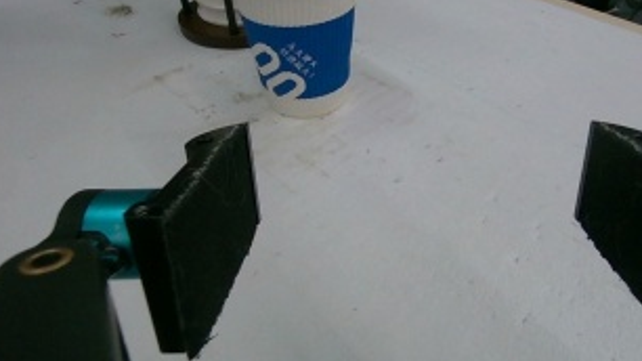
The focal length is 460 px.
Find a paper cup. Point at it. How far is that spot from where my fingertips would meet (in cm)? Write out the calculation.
Where the fingertips would meet: pixel (417, 202), depth ~ 11.2 cm
Paper cup: pixel (309, 76), depth ~ 28.5 cm
Ahead = object depth - fingertip depth = 28.5 - 11.2 = 17.3 cm
Right of the fingertips ~ -5.4 cm
Down from the fingertips ~ -6.8 cm
Distance = sqrt(ahead**2 + right**2 + down**2) = sqrt(17.3**2 + (-5.4)**2 + (-6.8)**2) = 19.4 cm
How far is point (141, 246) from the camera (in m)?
0.071
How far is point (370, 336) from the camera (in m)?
0.193
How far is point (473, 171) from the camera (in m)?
0.273
